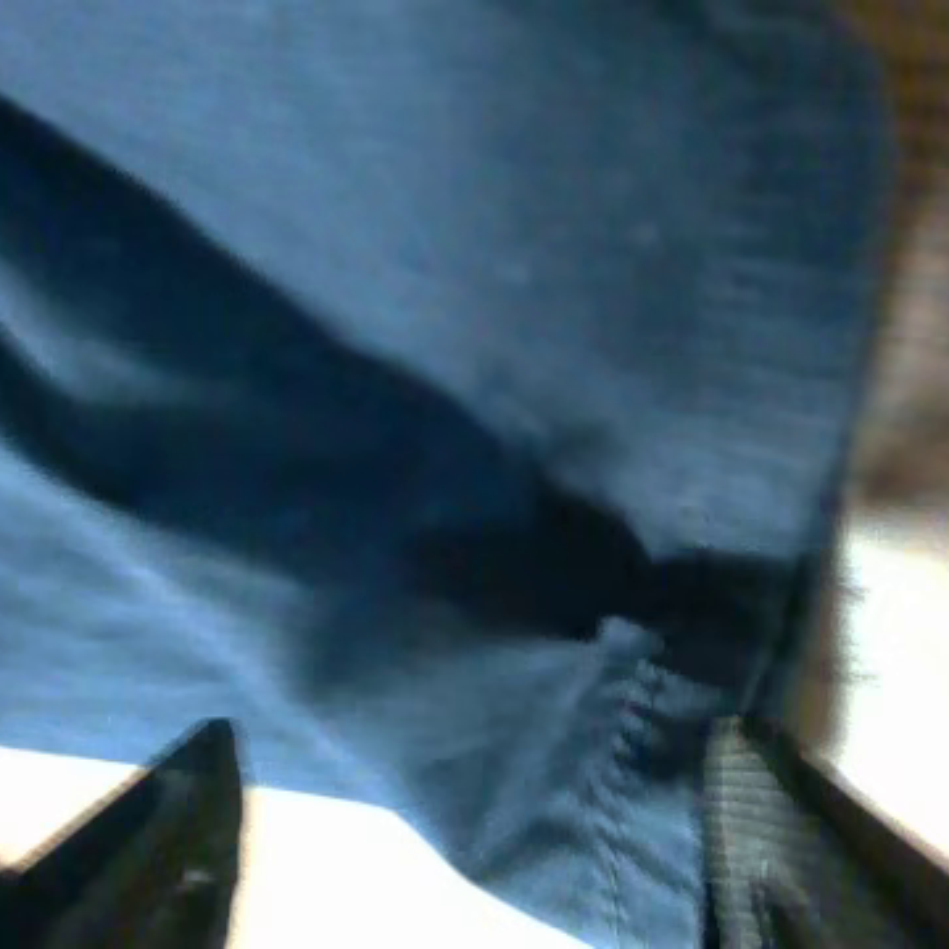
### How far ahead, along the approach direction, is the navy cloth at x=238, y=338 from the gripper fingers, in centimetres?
5.4 centimetres

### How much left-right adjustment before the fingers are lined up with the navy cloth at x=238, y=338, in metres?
Left: 0.036 metres

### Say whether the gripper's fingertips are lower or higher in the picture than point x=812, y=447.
Lower

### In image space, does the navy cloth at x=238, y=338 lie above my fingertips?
Yes

